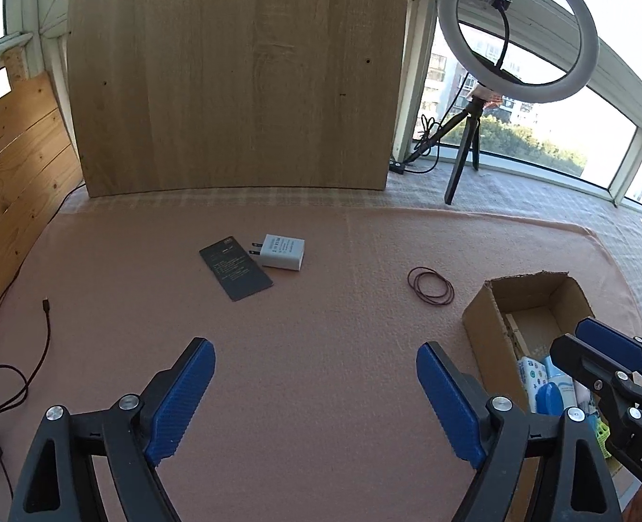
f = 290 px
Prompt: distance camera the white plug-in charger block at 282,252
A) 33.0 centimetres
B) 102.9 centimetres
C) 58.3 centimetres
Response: A

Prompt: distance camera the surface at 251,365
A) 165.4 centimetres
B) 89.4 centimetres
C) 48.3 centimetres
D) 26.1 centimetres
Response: D

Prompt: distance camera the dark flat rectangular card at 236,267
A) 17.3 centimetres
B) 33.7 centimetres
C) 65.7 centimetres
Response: B

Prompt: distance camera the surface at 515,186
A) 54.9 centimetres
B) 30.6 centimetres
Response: A

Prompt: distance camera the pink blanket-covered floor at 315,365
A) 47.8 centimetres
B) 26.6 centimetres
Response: B

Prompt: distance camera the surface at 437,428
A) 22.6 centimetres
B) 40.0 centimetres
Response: A

